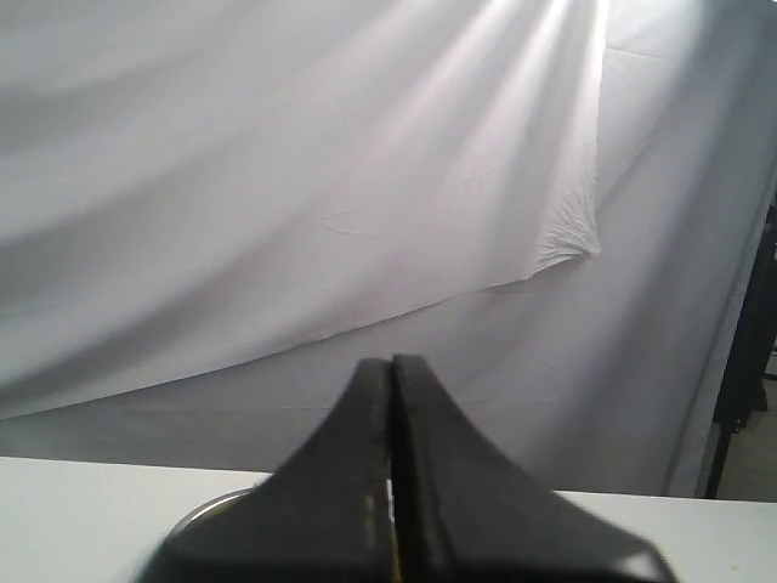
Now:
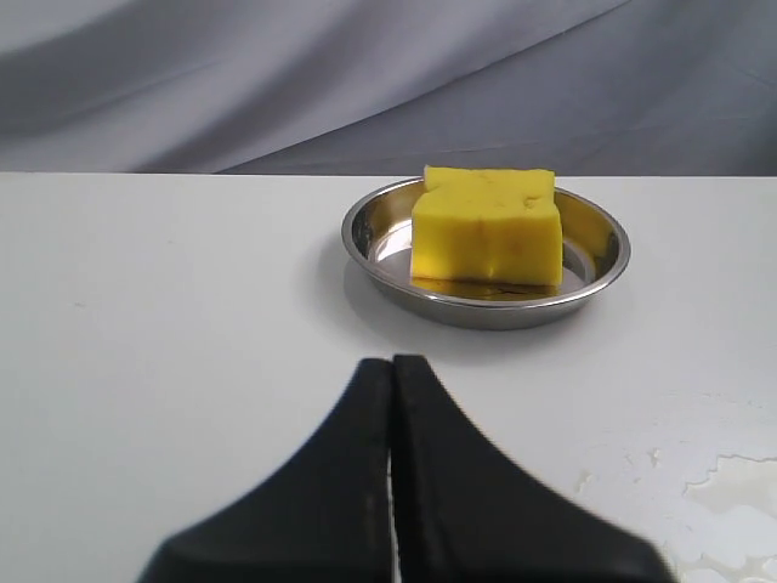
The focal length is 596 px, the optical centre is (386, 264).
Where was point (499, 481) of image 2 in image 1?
on the gripper
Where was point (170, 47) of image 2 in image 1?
[13, 289]
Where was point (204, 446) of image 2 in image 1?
out of view
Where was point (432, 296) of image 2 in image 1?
out of view
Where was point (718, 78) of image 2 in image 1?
[522, 367]
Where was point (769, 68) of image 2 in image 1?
[561, 363]
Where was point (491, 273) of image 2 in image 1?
out of view
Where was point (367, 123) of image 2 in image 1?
[210, 375]
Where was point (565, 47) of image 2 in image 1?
[399, 328]
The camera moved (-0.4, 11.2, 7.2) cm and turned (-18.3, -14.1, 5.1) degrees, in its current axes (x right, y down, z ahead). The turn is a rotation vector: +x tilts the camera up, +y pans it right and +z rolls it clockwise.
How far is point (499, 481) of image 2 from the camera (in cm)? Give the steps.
Match in image 1: it moves with the camera, so can't triangulate
Estimated depth ≈ 7.2 cm
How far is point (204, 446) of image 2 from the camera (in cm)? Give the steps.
Match in image 1: out of view, so can't triangulate
Estimated depth ≈ 34.3 cm
